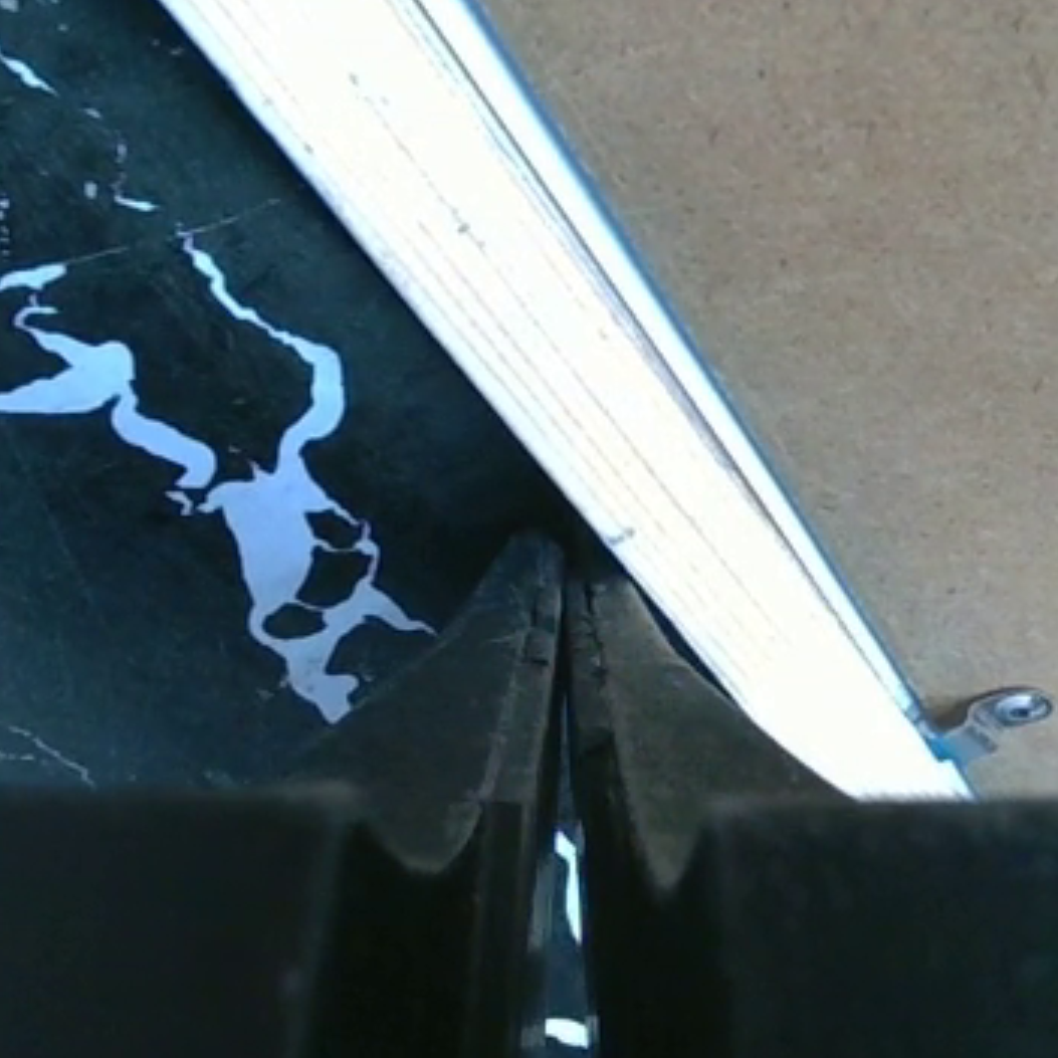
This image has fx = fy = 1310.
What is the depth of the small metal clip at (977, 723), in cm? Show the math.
Actual size ~ 1.7 cm
Opposite edges: (937, 741), (1048, 693)
Size in pixels = sqrt((1048 - 937)**2 + (741 - 693)**2) = 121 px
Distance = focal length * actual size / size in pixels = 1310 * 1.7 / 121 = 18.4 cm
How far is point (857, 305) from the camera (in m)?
0.14
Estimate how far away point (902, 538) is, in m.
0.17
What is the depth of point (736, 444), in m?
0.15
